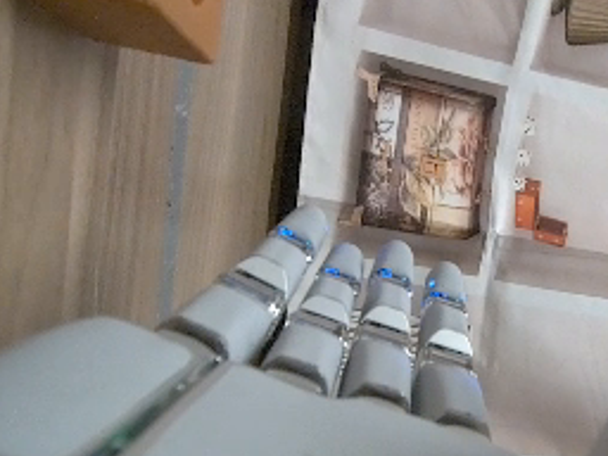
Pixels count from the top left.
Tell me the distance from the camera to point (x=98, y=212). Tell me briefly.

Approximately 23.7 cm.

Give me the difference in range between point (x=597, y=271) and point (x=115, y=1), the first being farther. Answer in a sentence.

Depth difference is 29.1 cm.

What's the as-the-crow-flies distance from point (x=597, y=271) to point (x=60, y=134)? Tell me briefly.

~44.5 cm

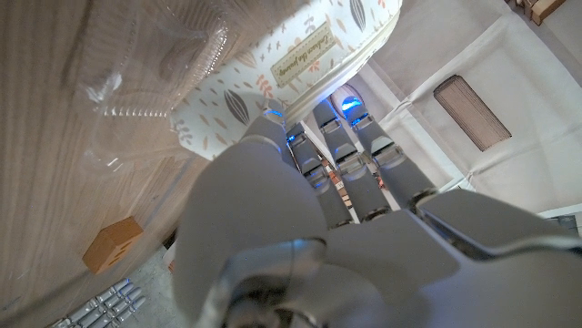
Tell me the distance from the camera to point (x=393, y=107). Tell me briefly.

Approximately 45.3 cm.

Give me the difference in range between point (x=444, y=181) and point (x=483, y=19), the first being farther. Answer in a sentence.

Depth difference is 11.8 cm.

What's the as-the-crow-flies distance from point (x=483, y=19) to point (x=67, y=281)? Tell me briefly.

~90.4 cm

